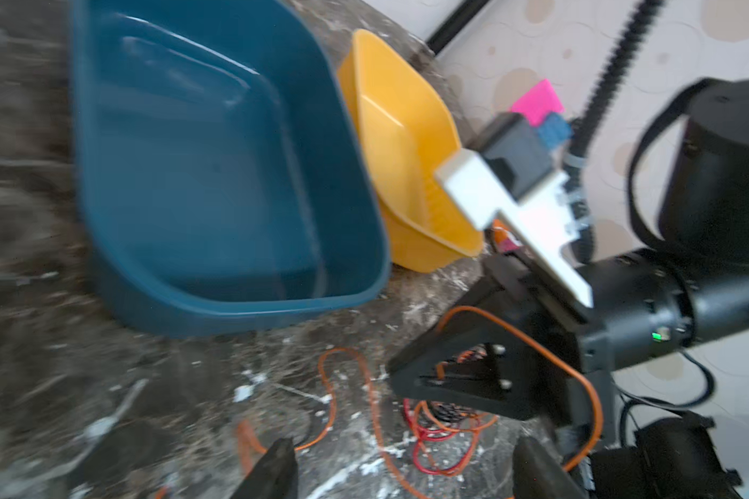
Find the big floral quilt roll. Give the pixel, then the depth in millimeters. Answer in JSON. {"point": null, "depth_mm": null}
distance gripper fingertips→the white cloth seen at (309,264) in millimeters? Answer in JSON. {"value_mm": null}
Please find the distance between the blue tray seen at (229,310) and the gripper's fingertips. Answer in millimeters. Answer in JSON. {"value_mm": 96}
